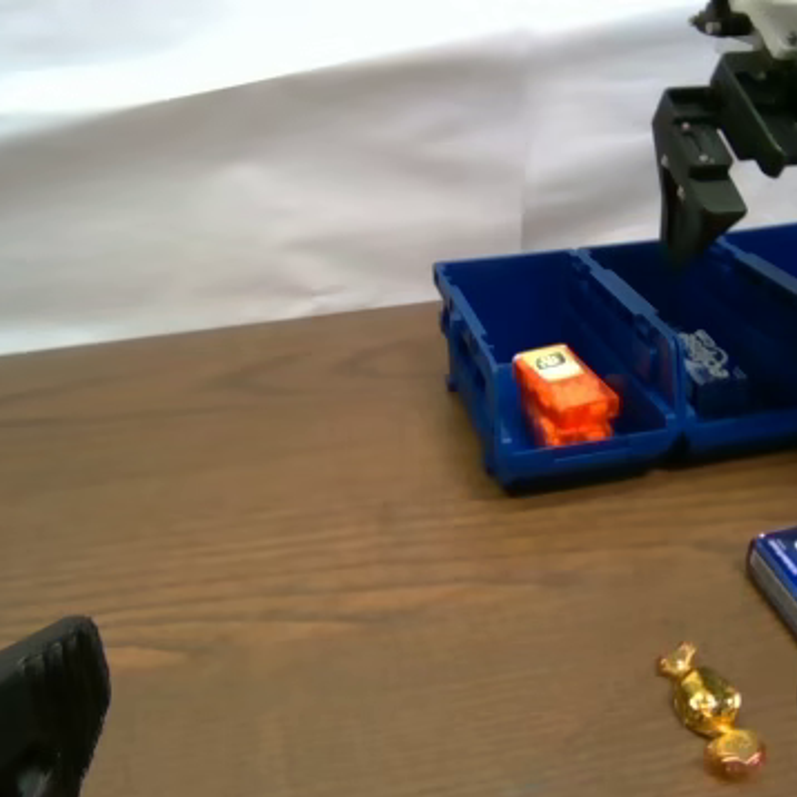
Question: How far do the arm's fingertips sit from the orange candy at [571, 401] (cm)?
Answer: About 31.0 cm from the orange candy at [571, 401].

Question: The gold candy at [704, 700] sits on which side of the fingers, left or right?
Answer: Right for the gold candy at [704, 700].

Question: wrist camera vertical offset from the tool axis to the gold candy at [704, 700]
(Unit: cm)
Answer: Approximately 14.6 cm down.

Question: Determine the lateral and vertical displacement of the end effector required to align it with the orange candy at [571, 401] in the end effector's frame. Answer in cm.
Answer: Go 5.4 cm right and 10.2 cm down.

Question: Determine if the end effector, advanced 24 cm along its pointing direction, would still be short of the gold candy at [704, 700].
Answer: No.

